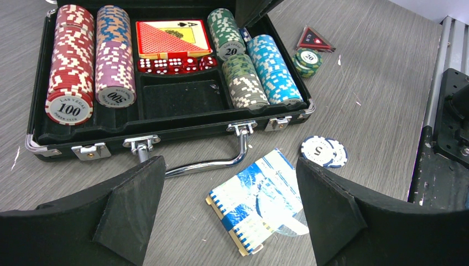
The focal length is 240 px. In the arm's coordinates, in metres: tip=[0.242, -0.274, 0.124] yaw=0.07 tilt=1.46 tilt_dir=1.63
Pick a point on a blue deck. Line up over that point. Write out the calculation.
Blue deck: at (257, 199)
Where the gripper would land: (218, 205)
Gap right in the image ≈ 0.037 m
Gap up in the image ≈ 0.006 m
Image right, in the arm's axes = (cos(yaw), sin(yaw)) = (cos(0.07), sin(0.07)) = (0.998, 0.070)
Image up, in the arm's axes = (-sin(yaw), cos(yaw)) = (-0.070, 0.998)
Move = gap right · image right + gap up · image up = 0.037 · (0.998, 0.070) + 0.006 · (-0.070, 0.998) = (0.037, 0.009) m
Goal = tip + move = (0.242, -0.274) + (0.037, 0.009) = (0.279, -0.265) m
Distance to move = √(0.037² + 0.009²) = 0.038 m
Lined up already (within 0.02 m)? 0.038 ≥ 0.02, so no
